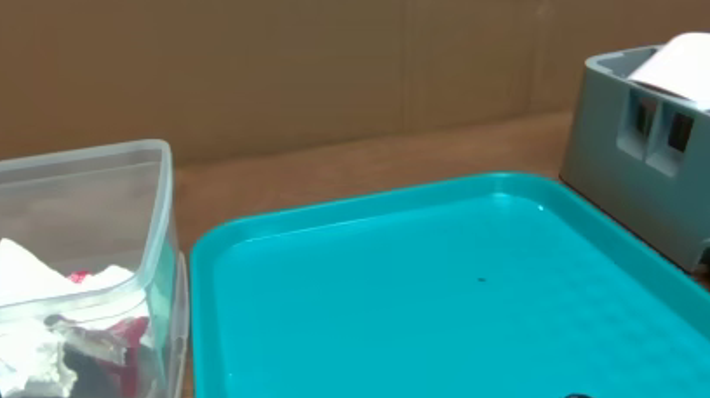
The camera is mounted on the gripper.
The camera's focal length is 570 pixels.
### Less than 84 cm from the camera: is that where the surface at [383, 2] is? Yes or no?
yes

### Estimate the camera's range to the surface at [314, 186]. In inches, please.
21.4 in

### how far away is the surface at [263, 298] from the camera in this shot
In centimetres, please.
38.9 cm

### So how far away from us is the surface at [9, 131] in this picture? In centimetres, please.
55.3 cm

